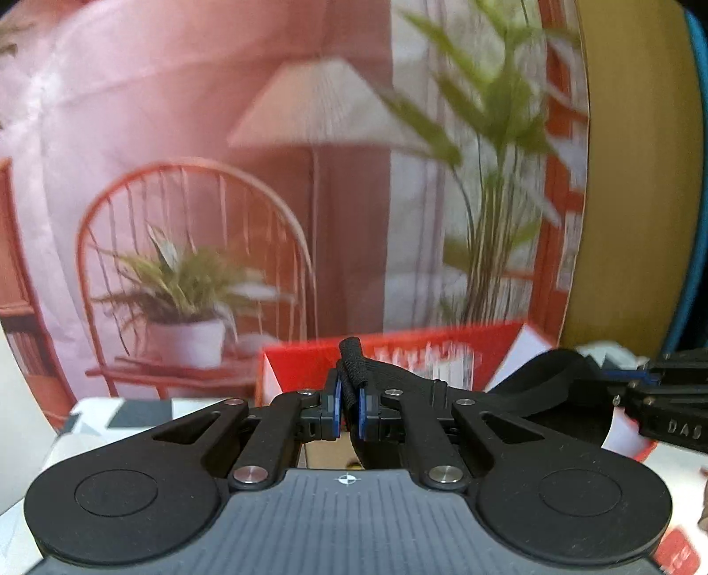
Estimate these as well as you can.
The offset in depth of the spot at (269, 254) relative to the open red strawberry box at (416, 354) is 4.7 inches.
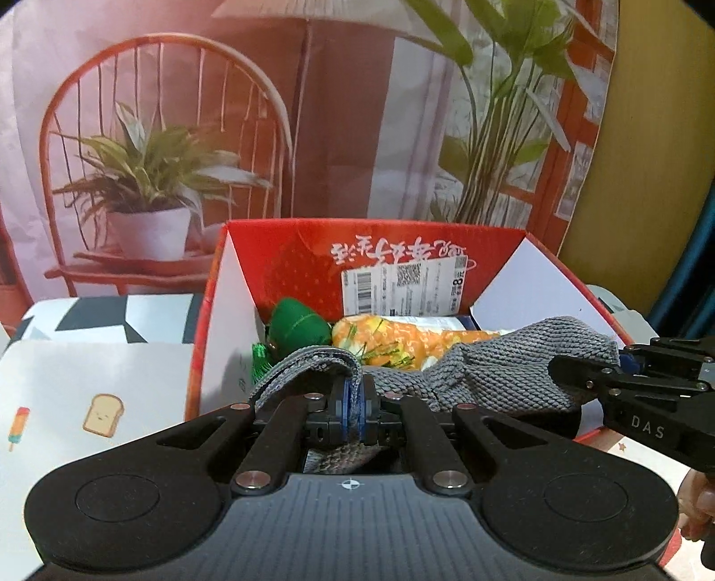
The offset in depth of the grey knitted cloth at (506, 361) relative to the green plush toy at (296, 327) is -2.9 inches.
